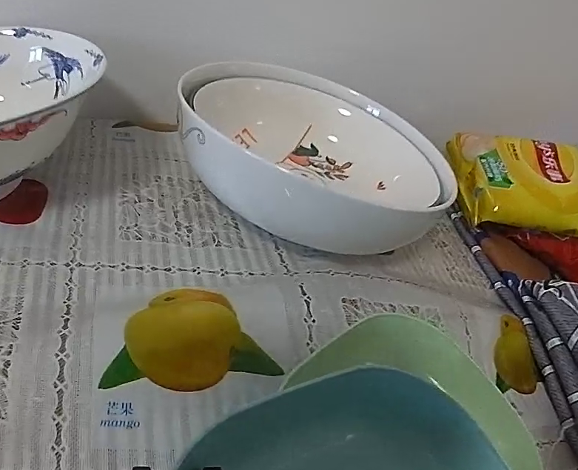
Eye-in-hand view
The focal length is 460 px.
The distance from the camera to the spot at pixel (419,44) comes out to 41.0 cm.
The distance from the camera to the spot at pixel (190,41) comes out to 35.3 cm.
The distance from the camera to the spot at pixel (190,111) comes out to 25.0 cm.
